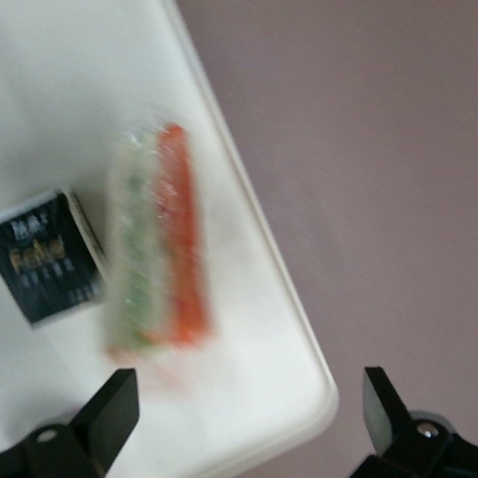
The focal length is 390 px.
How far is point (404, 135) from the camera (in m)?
0.287
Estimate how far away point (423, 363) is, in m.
0.324
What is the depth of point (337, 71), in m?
0.271
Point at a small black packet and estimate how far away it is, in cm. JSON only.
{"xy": [40, 257], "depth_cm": 23.0}
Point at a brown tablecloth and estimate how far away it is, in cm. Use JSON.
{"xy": [433, 179], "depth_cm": 29.7}
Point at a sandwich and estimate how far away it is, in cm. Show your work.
Location: (159, 240)
Endpoints: (144, 130), (159, 345)
Size in pixels = √((159 − 144)² + (345 − 130)²) = 216 px
Physical size ≈ 13.6 cm
Depth = focal length × physical size ÷ size in pixels = 390 × 13.6 ÷ 216 = 24.6 cm
